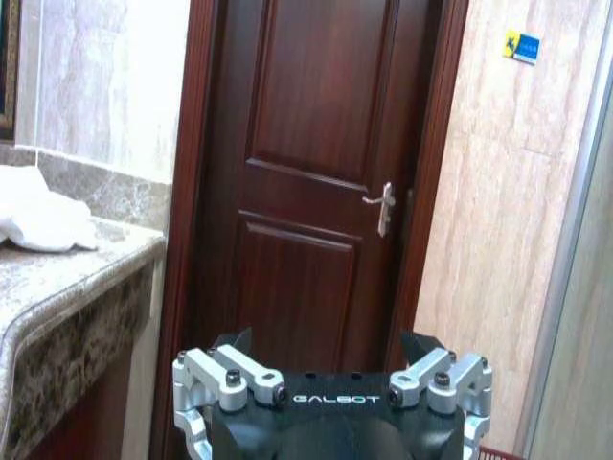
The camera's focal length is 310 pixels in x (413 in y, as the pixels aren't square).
Find the real distance, not the image one, between the surface at <522, 391> and the surface at <337, 251>. (Unit: centimeters) Reply in plain English.
Answer:
Around 80.7 centimeters.
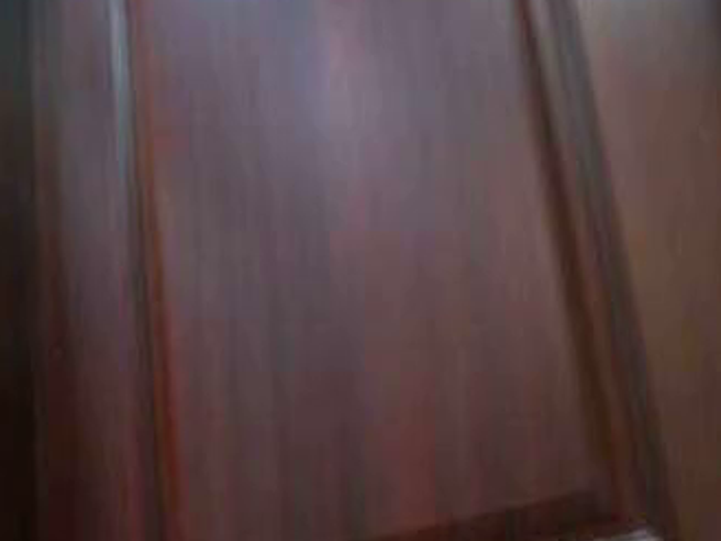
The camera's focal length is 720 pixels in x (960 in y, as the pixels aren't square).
Find the real distance, not the image one, between the surface at <300, 515> and the surface at <174, 396>. (Unit: centimeters) Reply in plain English.
Answer:
Around 16.2 centimeters.
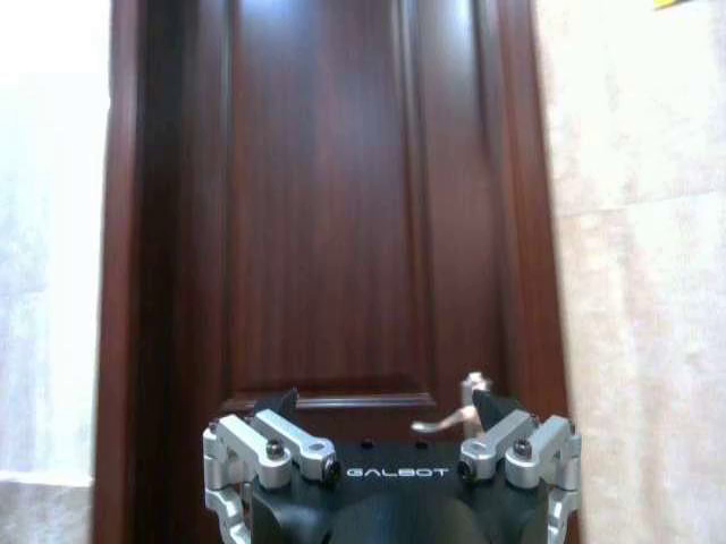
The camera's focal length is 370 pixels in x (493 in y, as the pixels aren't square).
Find the real distance, not the image one, between the surface at <280, 159> and the surface at <87, 491>. (Unit: centimeters) Reply in plain English.
Answer:
Around 61.0 centimeters.
